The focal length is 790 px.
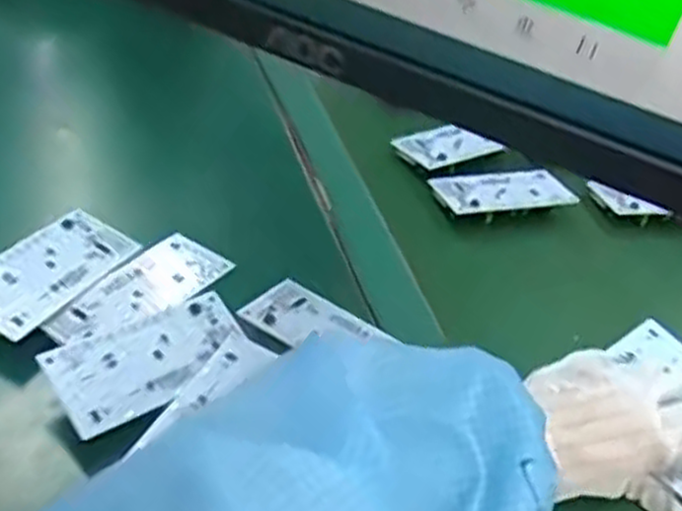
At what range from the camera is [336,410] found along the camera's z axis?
1.105ft

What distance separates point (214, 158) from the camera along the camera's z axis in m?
1.12

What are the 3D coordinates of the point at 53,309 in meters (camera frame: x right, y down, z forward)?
(-0.170, 0.032, 0.469)

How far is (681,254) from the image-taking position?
0.68 m

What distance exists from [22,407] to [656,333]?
0.41m

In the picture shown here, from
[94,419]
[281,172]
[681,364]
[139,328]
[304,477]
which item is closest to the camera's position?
[304,477]

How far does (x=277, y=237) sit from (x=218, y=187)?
133 millimetres

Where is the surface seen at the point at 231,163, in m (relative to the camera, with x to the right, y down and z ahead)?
(-0.156, -0.132, 1.130)

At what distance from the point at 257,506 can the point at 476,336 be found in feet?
1.46

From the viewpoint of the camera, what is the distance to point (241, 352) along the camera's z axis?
465 mm

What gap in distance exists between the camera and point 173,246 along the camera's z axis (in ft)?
1.71

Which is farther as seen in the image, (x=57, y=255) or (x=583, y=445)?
(x=57, y=255)

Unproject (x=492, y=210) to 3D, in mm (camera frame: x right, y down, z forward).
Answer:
(121, -36, 628)

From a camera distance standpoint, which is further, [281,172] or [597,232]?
[281,172]

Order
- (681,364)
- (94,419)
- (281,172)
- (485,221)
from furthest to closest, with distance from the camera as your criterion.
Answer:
(281,172) → (485,221) → (681,364) → (94,419)

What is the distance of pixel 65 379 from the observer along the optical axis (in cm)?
42.6

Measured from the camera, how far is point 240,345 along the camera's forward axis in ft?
1.55

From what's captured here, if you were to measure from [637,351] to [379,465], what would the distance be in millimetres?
271

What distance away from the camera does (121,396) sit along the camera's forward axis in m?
0.43

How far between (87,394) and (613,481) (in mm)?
292

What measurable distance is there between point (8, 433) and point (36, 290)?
89 millimetres

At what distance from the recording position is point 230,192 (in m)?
1.16

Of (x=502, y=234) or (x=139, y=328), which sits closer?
(x=139, y=328)
